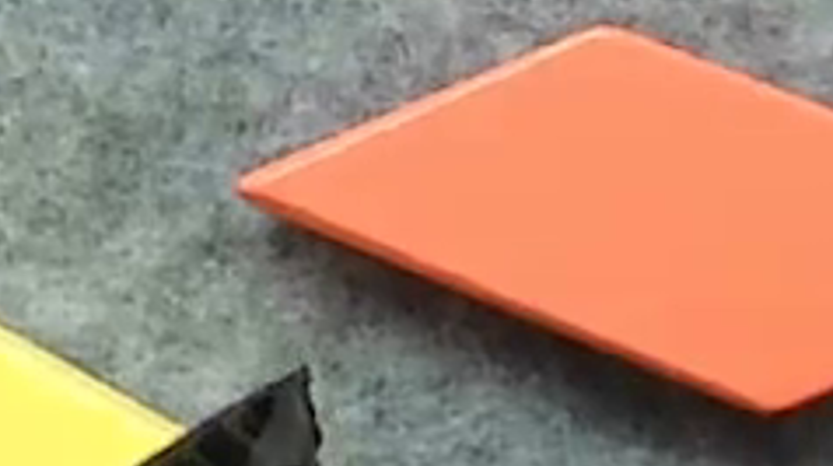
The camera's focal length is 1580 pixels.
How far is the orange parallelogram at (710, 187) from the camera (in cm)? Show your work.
Real size ≈ 2.5 cm
Edges: (643, 365), (753, 77)
Size in pixels = √((753 - 643)² + (365 - 77)²) = 308 px
Distance = focal length · real size / size in pixels = 1580 · 2.5 / 308 = 12.8 cm
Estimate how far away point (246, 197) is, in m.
0.134
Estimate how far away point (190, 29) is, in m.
0.143
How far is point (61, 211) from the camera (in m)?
0.143
